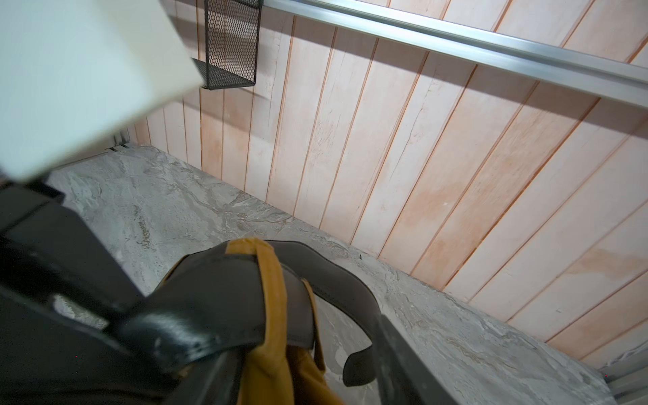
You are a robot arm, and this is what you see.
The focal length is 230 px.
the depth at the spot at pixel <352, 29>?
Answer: Roughly 12.5 inches
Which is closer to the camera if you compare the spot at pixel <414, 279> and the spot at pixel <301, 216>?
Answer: The spot at pixel <414, 279>
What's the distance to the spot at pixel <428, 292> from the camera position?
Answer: Roughly 17.4 inches
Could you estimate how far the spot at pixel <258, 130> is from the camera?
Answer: Roughly 19.4 inches
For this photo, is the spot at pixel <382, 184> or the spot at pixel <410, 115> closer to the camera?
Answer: The spot at pixel <410, 115>
